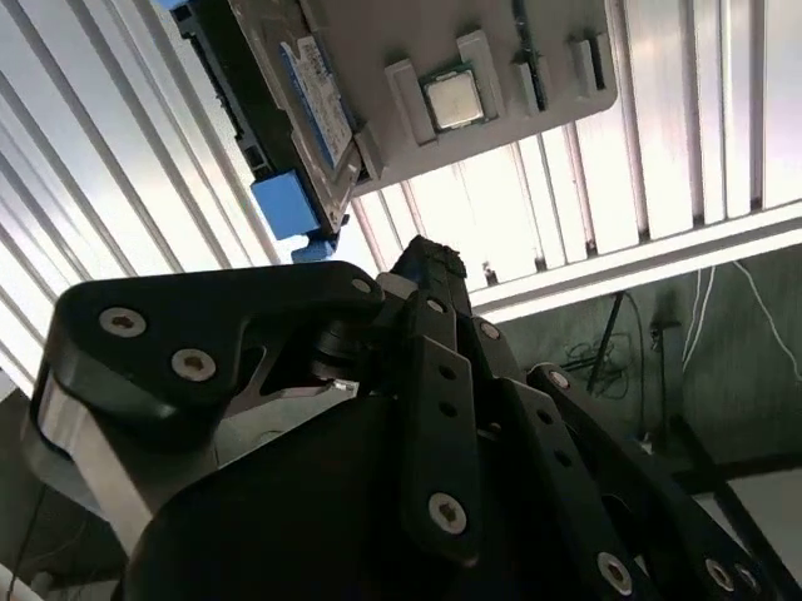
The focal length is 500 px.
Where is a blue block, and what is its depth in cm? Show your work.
Pixel: (285, 205)
Edges: (271, 178), (300, 234)
Apparent span = √((300 - 271)² + (234 - 178)²) = 63 px
Physical span ≈ 2.6 cm
Distance = focal length · physical span / apparent span = 500 · 2.6 / 63 = 20.6 cm
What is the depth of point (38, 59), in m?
0.330
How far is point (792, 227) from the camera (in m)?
0.370
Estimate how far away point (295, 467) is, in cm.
6.9
